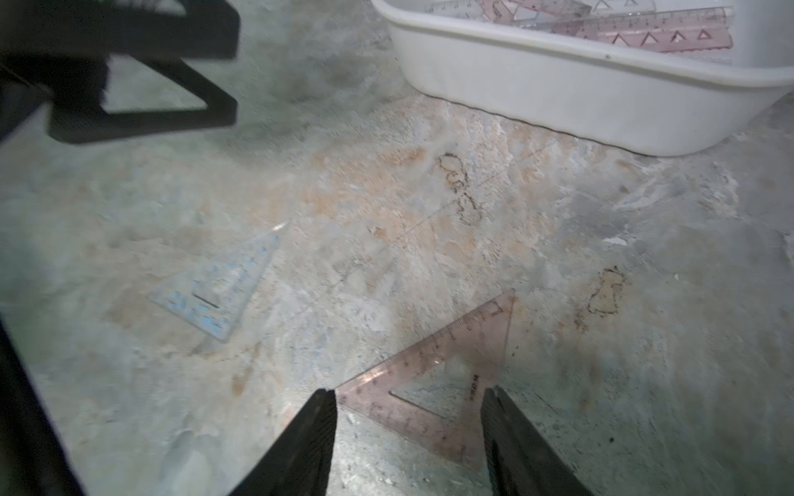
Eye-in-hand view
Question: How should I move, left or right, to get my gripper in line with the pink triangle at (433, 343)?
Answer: right

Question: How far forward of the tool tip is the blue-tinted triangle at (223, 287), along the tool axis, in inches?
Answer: 4

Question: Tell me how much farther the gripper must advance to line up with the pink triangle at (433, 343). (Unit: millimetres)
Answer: 54

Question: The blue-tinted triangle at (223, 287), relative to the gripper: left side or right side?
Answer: left

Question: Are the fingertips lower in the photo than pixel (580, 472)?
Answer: no

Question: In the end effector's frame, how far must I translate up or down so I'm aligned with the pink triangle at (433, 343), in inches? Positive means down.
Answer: 1

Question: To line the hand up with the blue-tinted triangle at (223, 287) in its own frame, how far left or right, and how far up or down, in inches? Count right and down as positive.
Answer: -5, 1

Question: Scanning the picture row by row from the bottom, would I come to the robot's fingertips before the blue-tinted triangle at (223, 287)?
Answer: yes

